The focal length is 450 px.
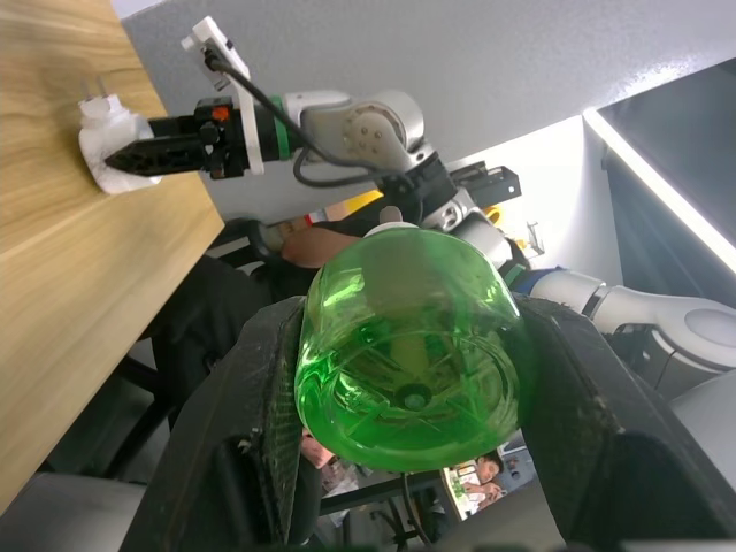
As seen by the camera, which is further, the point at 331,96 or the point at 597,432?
the point at 331,96

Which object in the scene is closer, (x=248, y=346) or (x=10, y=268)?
(x=248, y=346)

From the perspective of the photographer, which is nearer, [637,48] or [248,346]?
[248,346]

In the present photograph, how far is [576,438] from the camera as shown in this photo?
0.07 metres

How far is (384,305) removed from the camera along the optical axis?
73mm

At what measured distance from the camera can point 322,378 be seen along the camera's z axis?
76mm

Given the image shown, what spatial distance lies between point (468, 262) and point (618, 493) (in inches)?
1.69

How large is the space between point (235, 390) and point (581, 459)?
2.01 inches

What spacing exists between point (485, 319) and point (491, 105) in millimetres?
896

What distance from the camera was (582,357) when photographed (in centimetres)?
6.8

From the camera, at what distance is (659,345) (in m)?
0.30

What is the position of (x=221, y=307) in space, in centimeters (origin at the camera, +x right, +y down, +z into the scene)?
(-28.7, 6.4, 87.6)

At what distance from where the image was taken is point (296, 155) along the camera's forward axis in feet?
1.25

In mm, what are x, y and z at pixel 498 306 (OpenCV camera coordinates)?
(21, 5, 75)

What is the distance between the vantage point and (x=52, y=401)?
0.25 m

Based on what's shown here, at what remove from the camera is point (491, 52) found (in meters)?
0.79

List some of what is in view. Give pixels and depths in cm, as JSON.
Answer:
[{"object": "green liquid bottle", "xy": [407, 346], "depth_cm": 7.5}]

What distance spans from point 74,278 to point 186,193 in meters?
0.22
